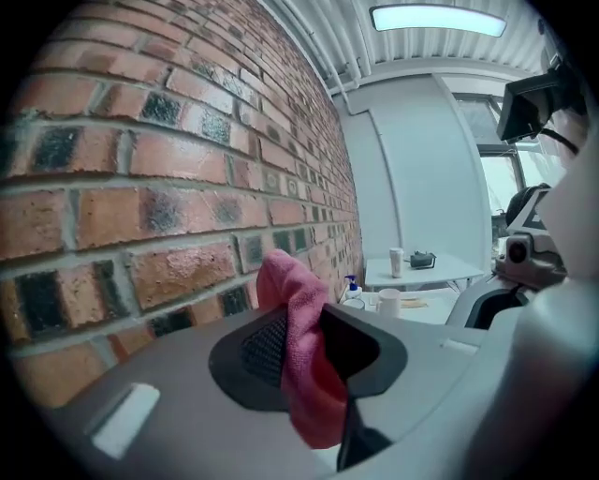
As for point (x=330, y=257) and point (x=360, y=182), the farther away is point (x=360, y=182).
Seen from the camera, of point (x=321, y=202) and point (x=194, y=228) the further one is point (x=321, y=202).
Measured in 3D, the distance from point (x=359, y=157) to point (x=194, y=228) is 156.5cm.
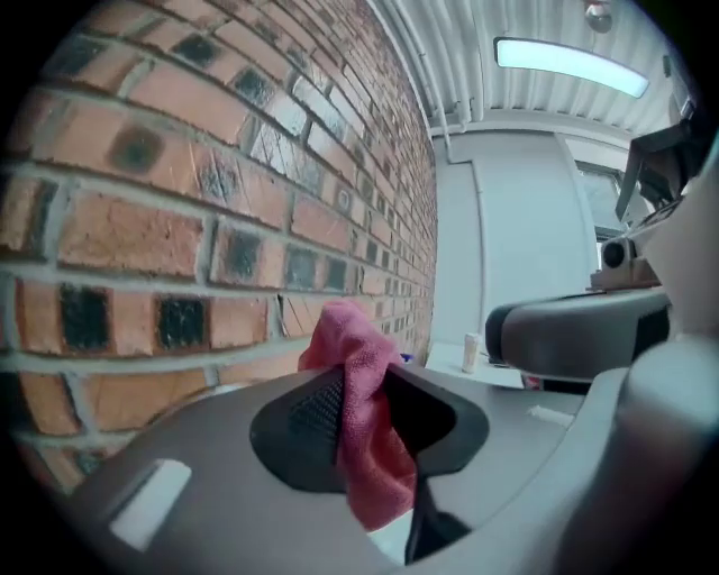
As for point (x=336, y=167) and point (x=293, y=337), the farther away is point (x=336, y=167).
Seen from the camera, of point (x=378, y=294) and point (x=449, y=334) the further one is point (x=449, y=334).
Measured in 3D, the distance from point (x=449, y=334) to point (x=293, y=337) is 130.2cm.
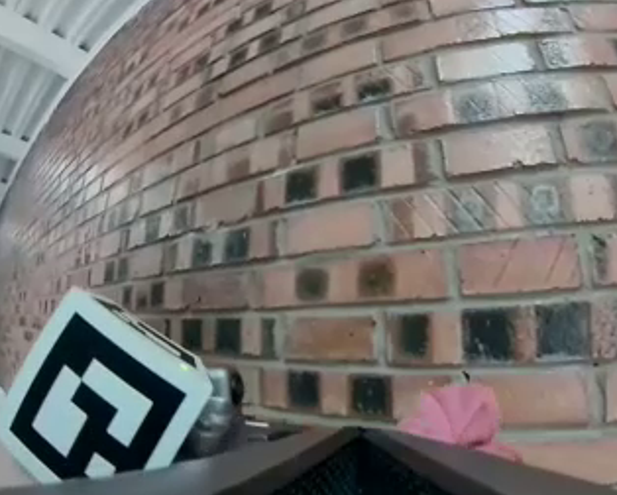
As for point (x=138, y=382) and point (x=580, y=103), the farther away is point (x=580, y=103).
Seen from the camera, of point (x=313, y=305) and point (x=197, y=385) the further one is point (x=313, y=305).
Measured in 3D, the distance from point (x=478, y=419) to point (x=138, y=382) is 16.8cm.
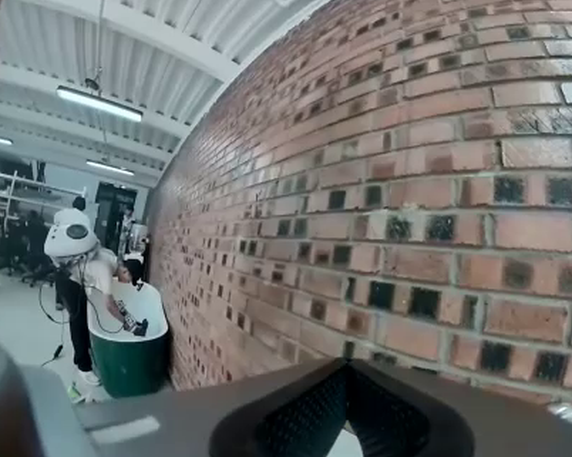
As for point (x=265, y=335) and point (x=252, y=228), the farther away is point (x=252, y=228).
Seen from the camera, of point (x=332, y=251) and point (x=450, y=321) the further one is point (x=332, y=251).
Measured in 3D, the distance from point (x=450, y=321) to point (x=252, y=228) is 62.7cm.
